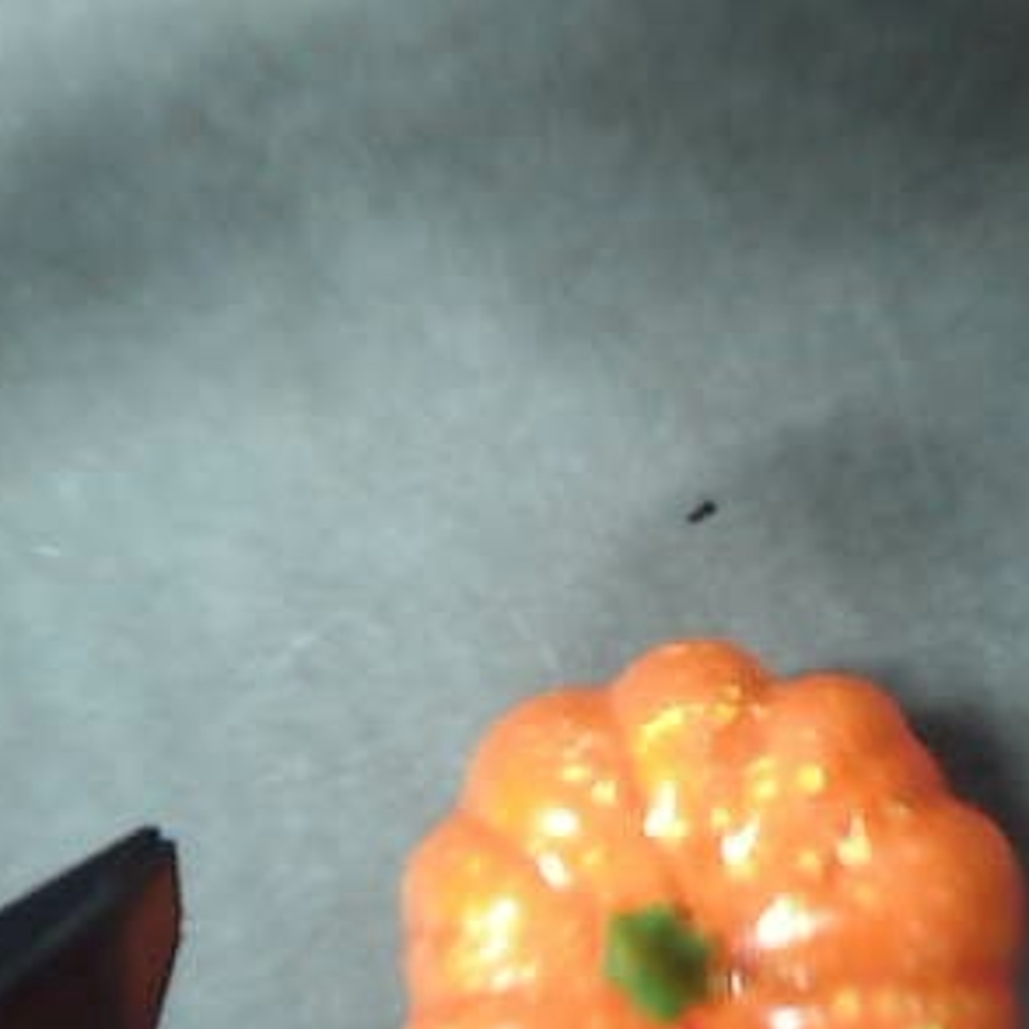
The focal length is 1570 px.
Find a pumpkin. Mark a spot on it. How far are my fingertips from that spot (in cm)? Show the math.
Where the fingertips would meet: at (688, 874), depth ~ 12.3 cm
Pumpkin: at (712, 971), depth ~ 18.7 cm
Forward = object depth - fingertip depth = 18.7 - 12.3 = 6.4 cm
Right of the fingertips ~ 0.3 cm
Down from the fingertips ~ 2.7 cm
Straight-line distance = sqrt(forward**2 + right**2 + down**2) = sqrt(6.4**2 + 0.3**2 + 2.7**2) = 7.0 cm
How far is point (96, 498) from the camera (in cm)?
28.0
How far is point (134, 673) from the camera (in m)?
0.268
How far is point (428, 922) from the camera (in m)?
0.201
